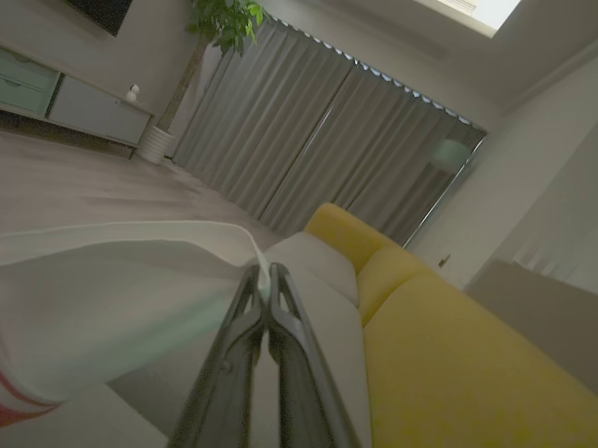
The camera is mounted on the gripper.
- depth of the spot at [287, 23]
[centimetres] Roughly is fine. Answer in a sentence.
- From the lens, the spot at [287, 23] is about 356 centimetres away.
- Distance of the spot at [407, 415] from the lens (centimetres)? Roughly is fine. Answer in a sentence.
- The estimated depth of the spot at [407, 415] from the camera is 65 centimetres.
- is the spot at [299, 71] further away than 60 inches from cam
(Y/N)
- Y
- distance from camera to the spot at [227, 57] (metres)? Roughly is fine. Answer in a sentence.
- The depth of the spot at [227, 57] is 3.73 metres.
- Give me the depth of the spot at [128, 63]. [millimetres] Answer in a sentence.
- The spot at [128, 63] sits 2583 millimetres from the camera.
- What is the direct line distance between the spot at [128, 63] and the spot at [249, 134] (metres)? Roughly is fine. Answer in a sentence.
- The distance from the spot at [128, 63] to the spot at [249, 134] is 1.49 metres.
